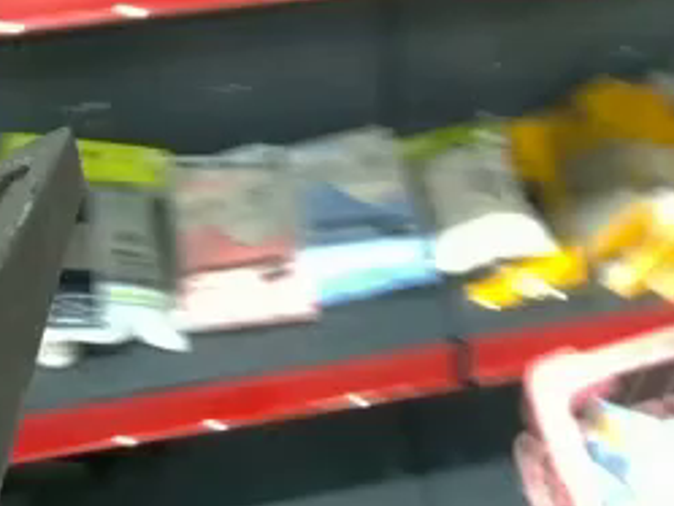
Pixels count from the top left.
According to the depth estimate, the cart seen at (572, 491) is 17.7 in from the camera.
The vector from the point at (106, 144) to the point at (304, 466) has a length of 19.3 in.
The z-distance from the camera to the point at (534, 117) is 37.3 in.
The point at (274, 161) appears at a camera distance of 35.1 in.
